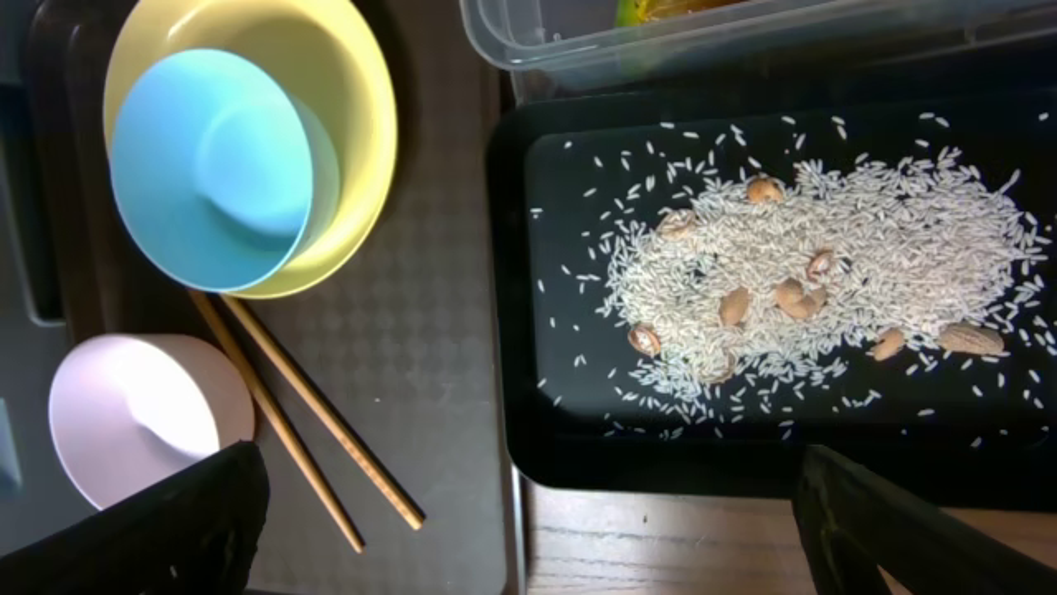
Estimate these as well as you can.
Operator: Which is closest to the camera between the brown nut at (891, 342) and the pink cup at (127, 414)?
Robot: brown nut
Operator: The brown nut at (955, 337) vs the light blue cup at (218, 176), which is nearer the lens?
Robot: brown nut
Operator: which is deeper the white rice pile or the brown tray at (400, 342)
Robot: brown tray
